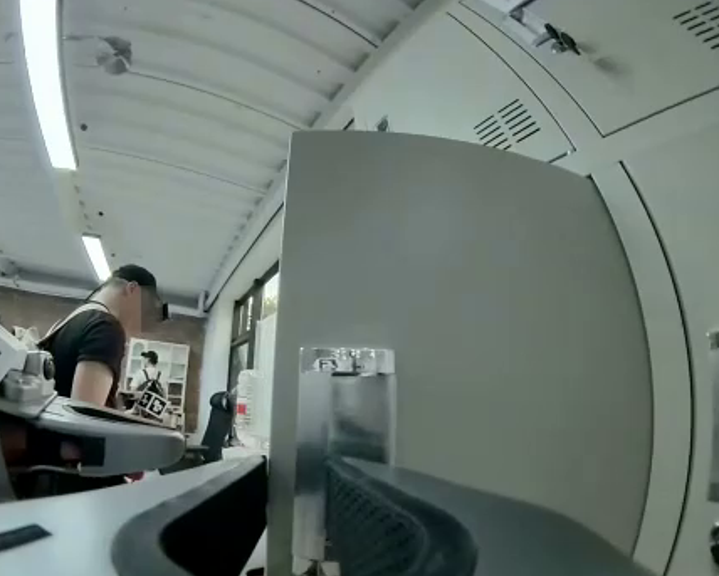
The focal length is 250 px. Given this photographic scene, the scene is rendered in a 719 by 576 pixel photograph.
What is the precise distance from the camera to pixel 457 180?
0.151m

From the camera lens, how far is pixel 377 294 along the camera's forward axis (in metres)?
0.122

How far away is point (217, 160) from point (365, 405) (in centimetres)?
218.8

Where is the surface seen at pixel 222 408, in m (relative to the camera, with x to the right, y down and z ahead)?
(-1.220, 1.093, 1.906)

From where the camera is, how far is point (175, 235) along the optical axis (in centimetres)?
237.6

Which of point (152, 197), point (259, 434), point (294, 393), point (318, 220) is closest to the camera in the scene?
point (294, 393)

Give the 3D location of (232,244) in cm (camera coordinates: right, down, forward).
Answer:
(-145.2, -55.1, 273.1)

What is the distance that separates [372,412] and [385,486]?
36 mm

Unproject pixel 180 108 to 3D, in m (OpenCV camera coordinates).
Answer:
(-1.066, -1.231, 1.251)

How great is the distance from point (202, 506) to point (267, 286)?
3.040 meters

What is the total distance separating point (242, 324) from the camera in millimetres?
3248

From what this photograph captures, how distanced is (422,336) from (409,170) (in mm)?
96

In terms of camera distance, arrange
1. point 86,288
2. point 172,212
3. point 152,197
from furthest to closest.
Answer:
point 86,288 > point 172,212 > point 152,197

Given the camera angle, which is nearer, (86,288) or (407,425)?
(407,425)

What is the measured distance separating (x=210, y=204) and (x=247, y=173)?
0.537 metres

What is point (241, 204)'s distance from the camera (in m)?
2.175

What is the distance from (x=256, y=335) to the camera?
2774mm

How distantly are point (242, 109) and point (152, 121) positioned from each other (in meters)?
0.643

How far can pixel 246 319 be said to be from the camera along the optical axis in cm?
321.0

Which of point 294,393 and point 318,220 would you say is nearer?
point 294,393

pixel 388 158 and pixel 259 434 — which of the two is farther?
pixel 259 434

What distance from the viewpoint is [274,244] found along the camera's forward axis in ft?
7.815

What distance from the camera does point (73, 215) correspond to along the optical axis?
1.546 meters
